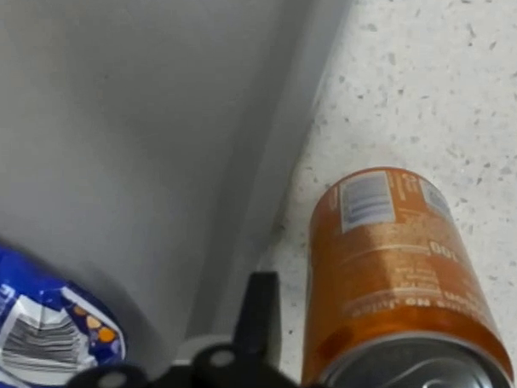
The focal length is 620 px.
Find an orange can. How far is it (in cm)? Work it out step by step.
Location: (393, 255)
Edge pixels: (306, 307), (484, 294)
Apparent size = sqrt((484 - 306)^2 + (307 - 294)^2) = 178 px
Real size: about 4.9 cm
Depth = focal length * real size / apparent size = 620 * 4.9 / 178 = 17.1 cm
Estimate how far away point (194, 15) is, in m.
0.205
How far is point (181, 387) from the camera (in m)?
0.115
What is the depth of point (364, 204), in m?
0.198
